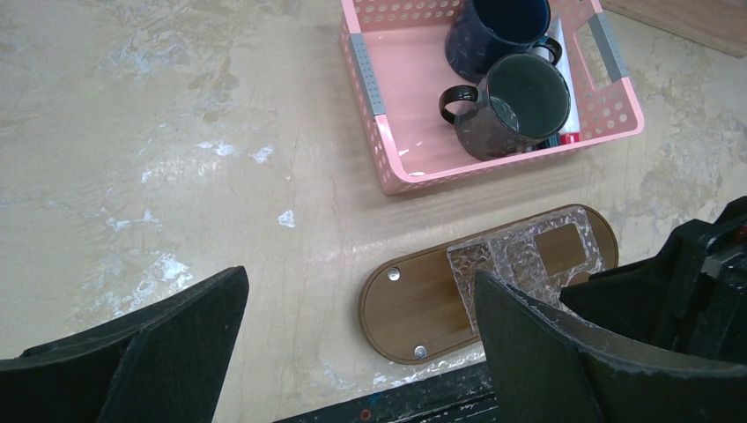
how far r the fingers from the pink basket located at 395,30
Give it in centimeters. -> About 38.1 centimeters.
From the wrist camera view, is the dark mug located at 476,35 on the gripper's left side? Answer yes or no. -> No.
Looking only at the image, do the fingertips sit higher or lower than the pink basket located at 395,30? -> Lower.
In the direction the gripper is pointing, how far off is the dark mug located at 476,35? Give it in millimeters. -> About 313 millimeters.
